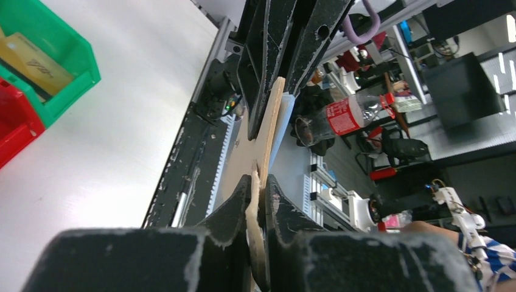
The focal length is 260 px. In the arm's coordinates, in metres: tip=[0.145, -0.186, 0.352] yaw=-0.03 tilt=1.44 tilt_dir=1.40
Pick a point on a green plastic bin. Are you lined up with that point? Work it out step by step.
Green plastic bin: at (27, 17)
Where the gripper would land if lowered vertically: (72, 242)
Offset right in the picture ≈ -0.146 m
Offset up in the picture ≈ 0.270 m
Picture right, in the arm's axes = (cos(yaw), sin(yaw)) = (cos(-0.03), sin(-0.03)) = (1.000, -0.030)
Picture up, in the arm's axes = (-sin(yaw), cos(yaw)) = (0.030, 1.000)
Move = offset right × picture right + offset up × picture up = -0.146 × (1.000, -0.030) + 0.270 × (0.030, 1.000) = (-0.138, 0.274) m
Target = tip + move = (0.145, -0.186) + (-0.138, 0.274) = (0.007, 0.088) m
Distance to move = √((-0.138)² + 0.274²) = 0.307 m
Lined up (within 0.02 m)? 0.307 ≥ 0.02, so no
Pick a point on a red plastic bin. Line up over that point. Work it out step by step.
Red plastic bin: at (22, 128)
Where the gripper would land if lowered vertically: (72, 242)
Offset right in the picture ≈ -0.101 m
Offset up in the picture ≈ 0.117 m
Picture right, in the arm's axes = (cos(yaw), sin(yaw)) = (cos(-0.03), sin(-0.03)) = (1.000, -0.030)
Picture up, in the arm's axes = (-sin(yaw), cos(yaw)) = (0.030, 1.000)
Move = offset right × picture right + offset up × picture up = -0.101 × (1.000, -0.030) + 0.117 × (0.030, 1.000) = (-0.097, 0.120) m
Target = tip + move = (0.145, -0.186) + (-0.097, 0.120) = (0.048, -0.066) m
Distance to move = √((-0.097)² + 0.120²) = 0.154 m
Lined up already (within 0.02 m)? 0.154 ≥ 0.02, so no
